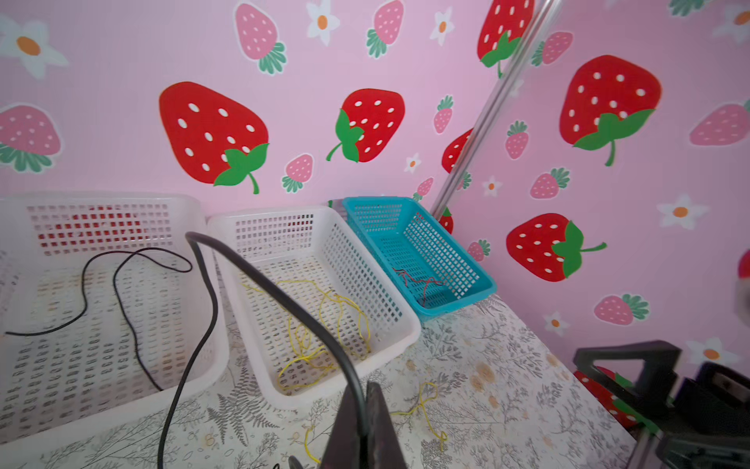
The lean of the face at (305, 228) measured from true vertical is 15°.
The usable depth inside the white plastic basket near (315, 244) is 10.1 cm.
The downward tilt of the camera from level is 33°.
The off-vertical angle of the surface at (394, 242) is 87°.
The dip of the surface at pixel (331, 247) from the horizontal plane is 76°.
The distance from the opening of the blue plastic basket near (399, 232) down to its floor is 10.4 cm.
